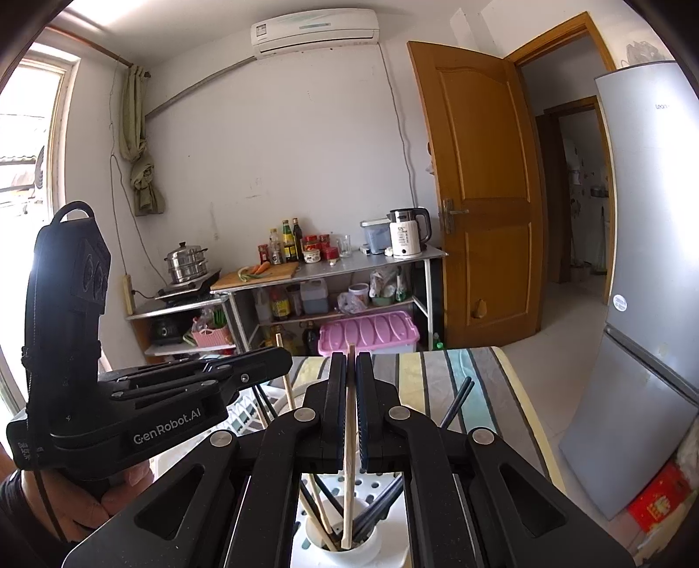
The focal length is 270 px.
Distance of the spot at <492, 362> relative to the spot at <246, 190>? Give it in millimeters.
Roughly 1623 millimetres
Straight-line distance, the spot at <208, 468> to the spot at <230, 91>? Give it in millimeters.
Roughly 2023 millimetres
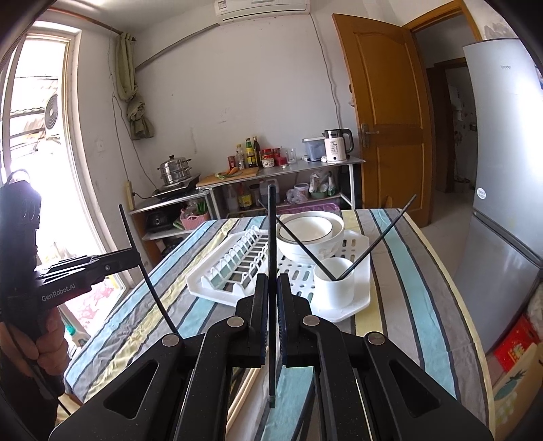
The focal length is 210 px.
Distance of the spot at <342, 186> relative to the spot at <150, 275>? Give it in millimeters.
Roughly 1613 millimetres
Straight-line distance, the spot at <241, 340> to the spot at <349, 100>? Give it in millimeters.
Roughly 2011 millimetres
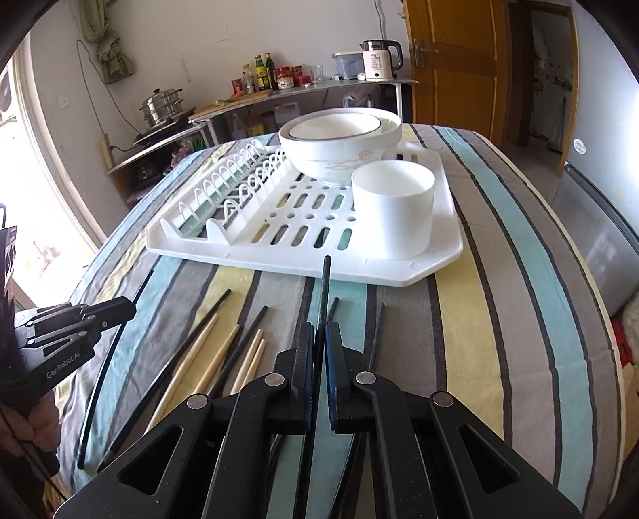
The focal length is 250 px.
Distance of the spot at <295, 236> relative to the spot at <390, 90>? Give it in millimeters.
Roughly 1523 millimetres
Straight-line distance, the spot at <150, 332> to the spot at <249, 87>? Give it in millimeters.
Roughly 1597 millimetres
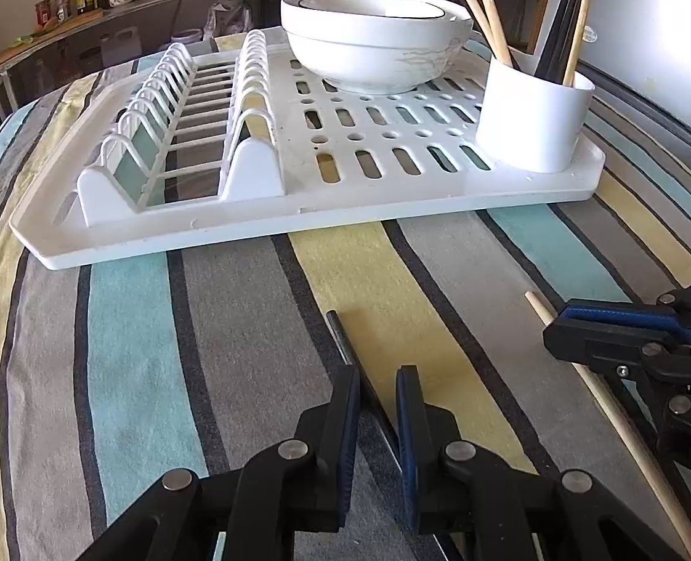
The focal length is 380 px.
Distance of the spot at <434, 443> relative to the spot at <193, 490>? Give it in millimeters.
Roughly 56 millimetres
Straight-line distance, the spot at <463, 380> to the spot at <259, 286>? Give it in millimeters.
Roughly 91 millimetres
